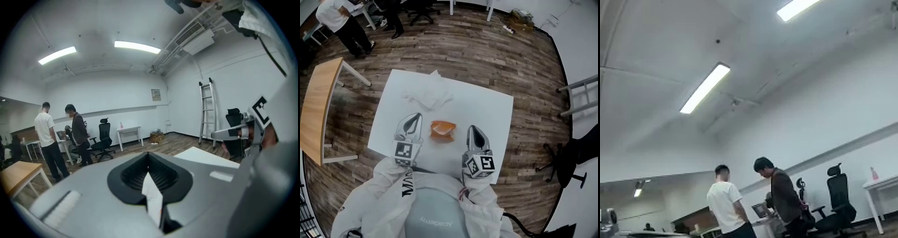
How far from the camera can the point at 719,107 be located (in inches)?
140.78

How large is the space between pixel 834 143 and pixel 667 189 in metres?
6.081

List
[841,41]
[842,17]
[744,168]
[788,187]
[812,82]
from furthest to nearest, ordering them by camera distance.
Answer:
[744,168], [812,82], [841,41], [842,17], [788,187]

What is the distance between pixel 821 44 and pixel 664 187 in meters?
6.510

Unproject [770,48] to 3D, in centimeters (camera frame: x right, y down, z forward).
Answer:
(26.8, -104.7, 254.8)

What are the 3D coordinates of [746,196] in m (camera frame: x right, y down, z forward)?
(-0.141, 1.656, 3.466)

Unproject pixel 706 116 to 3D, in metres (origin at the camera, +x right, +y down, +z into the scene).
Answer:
(-0.879, -0.069, 3.726)

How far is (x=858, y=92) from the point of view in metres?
2.062

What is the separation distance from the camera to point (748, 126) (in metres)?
3.563

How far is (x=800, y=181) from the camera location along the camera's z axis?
7.493 ft

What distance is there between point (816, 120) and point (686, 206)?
201.39 inches

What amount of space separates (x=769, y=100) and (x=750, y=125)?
2.093 feet

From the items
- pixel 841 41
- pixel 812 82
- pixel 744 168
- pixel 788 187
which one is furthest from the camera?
pixel 744 168

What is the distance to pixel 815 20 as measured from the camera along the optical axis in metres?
2.127

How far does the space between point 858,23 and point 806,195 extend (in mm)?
2752

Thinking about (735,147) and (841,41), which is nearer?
(841,41)

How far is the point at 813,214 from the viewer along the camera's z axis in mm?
2317

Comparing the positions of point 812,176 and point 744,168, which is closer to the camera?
point 812,176

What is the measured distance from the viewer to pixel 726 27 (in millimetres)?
2220

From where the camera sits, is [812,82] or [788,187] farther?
[812,82]

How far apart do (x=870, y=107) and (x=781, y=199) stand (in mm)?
1737

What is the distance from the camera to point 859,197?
1.816 meters

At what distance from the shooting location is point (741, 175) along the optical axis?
140.96 inches
